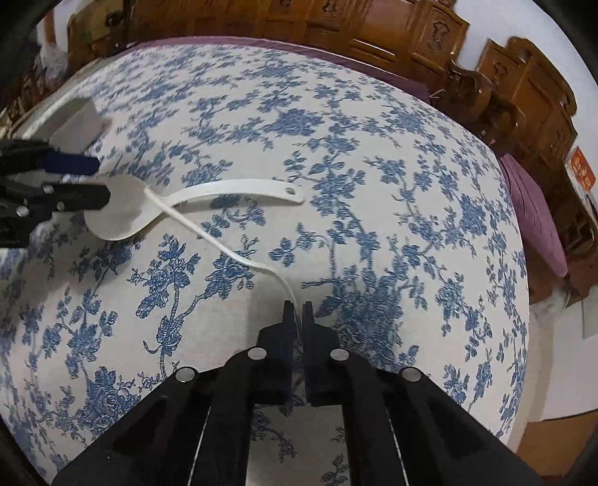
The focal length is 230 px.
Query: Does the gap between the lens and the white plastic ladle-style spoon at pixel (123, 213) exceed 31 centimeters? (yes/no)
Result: No.
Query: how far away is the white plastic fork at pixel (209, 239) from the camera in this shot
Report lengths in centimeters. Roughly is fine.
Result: 15 centimeters.
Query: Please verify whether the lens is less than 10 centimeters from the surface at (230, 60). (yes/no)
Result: No.
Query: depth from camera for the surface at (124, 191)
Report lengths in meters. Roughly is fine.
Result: 0.14 meters.
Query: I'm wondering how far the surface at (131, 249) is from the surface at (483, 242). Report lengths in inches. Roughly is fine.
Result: 13 inches.
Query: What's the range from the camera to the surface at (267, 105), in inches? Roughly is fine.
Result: 9 inches.
